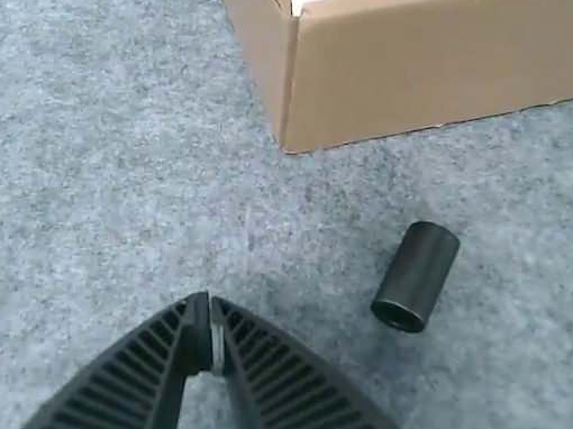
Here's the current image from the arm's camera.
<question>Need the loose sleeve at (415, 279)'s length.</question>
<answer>1.5 in</answer>
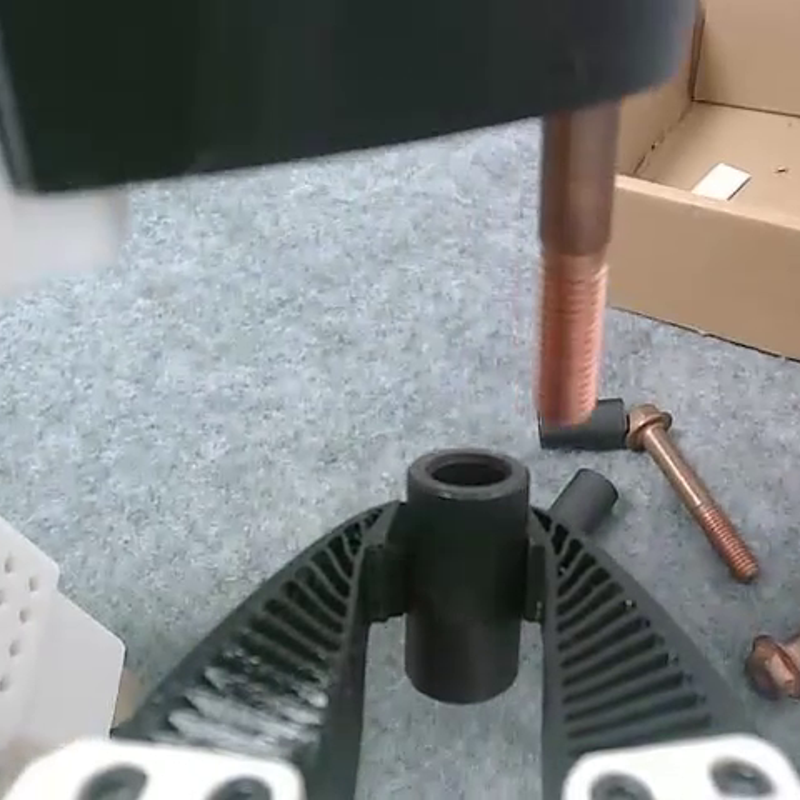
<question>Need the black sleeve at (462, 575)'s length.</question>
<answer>1.6 in</answer>
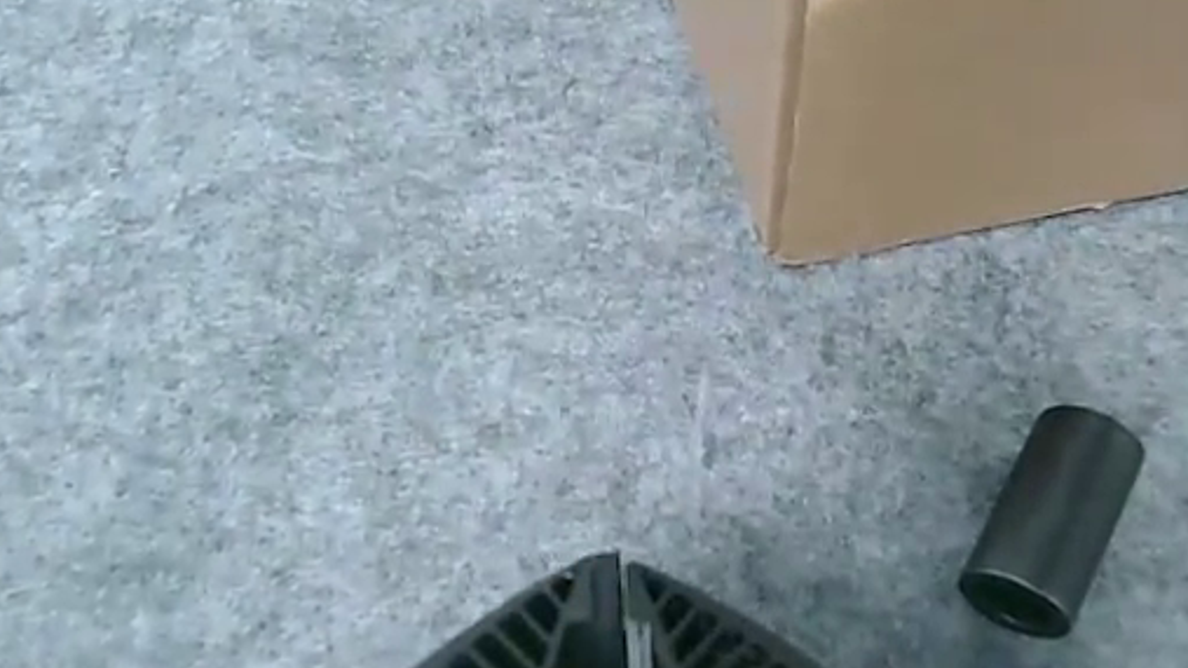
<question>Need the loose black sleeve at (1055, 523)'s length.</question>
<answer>1.5 in</answer>
